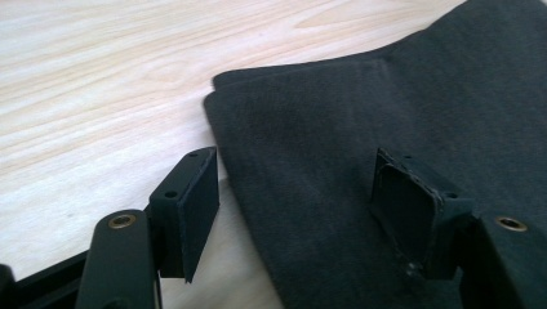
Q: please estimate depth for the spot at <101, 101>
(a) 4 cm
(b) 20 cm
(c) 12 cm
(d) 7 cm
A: c
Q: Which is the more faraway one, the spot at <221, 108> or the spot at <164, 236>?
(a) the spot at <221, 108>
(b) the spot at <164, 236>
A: a
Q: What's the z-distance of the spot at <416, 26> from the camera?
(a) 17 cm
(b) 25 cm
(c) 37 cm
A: a
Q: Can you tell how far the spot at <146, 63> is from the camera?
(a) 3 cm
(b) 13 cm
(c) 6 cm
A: b
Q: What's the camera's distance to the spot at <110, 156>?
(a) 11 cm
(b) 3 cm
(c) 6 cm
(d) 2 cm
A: a
